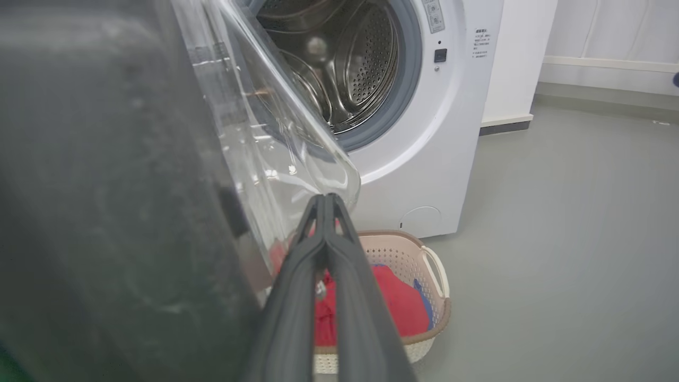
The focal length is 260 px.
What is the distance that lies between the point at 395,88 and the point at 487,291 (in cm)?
50.1

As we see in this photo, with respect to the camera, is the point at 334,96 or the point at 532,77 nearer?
the point at 334,96

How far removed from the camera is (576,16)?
4.245 feet

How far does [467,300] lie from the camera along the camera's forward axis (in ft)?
1.893

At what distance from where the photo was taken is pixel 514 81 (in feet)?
3.566

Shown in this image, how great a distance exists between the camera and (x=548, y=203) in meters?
0.798

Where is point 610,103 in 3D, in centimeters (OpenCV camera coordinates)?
(148.9, -44.2, 132.4)

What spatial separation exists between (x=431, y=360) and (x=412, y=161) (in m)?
0.395

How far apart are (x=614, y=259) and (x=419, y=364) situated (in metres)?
0.572

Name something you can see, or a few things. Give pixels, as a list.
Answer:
- door [106,186]

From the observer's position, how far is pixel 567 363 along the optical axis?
44.6cm

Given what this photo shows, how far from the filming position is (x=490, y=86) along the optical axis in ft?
3.562

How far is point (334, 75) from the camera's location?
2.702ft

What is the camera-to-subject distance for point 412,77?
0.483m

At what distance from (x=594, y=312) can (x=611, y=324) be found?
0.033m

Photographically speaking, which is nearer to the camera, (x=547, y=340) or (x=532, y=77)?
(x=547, y=340)

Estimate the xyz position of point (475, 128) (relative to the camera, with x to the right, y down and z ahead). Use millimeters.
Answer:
(285, -116, 531)
